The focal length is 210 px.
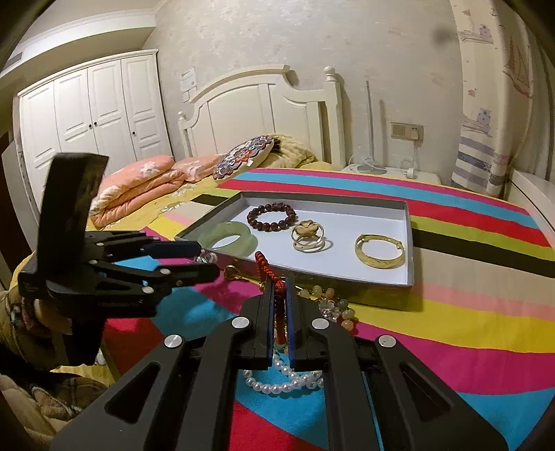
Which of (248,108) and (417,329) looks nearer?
(417,329)

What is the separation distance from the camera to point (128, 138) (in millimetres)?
1696

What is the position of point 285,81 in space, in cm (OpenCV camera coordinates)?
(3.8, -87.8, 105.2)

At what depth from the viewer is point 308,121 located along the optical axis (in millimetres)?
1118

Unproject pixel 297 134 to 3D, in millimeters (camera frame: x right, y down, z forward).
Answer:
(113, -578, 1213)

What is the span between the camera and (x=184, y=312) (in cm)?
20.0

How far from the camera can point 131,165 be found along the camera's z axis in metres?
1.17

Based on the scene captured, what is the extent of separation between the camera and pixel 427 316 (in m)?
0.15

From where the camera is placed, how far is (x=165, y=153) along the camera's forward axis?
6.988ft

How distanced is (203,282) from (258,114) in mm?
1386

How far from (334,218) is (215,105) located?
159.7 cm

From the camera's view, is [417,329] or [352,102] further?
[352,102]

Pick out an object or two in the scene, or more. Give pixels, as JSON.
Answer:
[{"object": "red braided cord", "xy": [274, 278]}]

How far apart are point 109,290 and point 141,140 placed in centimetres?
243.7

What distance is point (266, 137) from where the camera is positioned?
1.08 m

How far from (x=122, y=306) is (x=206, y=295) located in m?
0.12

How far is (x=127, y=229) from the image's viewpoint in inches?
33.67
